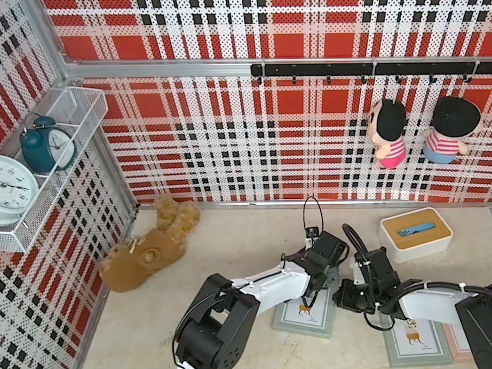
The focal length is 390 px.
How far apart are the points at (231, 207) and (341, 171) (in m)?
0.38
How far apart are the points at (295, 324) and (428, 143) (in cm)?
58.3
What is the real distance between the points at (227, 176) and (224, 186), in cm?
3.9
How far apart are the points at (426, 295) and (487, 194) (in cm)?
73.3
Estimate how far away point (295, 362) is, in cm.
91.2
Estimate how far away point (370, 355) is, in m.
0.93
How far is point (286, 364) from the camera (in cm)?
90.9
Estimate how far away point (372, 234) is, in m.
1.16
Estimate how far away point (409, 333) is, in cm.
94.8
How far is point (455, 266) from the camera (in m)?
1.09
